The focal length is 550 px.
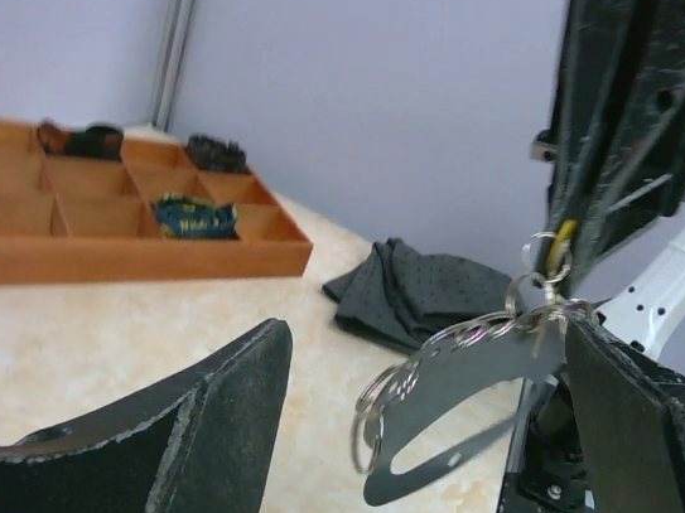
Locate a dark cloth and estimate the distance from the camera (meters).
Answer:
(408,295), 0.672 meters

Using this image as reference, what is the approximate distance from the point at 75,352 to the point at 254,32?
0.588 m

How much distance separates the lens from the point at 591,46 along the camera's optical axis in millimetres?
199

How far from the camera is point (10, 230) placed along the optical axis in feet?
1.946

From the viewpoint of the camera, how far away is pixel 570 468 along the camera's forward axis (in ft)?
1.721

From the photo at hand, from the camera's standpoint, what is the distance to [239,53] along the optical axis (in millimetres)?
907

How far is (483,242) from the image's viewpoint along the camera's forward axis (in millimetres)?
843

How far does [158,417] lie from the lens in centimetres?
8.7

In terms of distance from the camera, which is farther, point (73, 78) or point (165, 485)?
point (73, 78)

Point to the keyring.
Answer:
(478, 364)

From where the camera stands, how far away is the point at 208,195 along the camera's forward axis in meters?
0.748

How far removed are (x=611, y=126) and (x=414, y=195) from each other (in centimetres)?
66.5

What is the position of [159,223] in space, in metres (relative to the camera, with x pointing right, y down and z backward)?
(-0.188, -0.034, -0.606)

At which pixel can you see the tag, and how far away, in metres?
(565, 230), 0.194 metres

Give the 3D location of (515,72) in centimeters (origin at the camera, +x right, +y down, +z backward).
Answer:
(24.3, -25.9, -74.0)

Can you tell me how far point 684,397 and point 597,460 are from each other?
35 millimetres

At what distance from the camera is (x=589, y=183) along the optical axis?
198mm

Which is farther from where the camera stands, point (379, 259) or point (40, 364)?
point (379, 259)

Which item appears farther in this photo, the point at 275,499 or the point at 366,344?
the point at 366,344

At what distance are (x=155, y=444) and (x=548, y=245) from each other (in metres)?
0.157
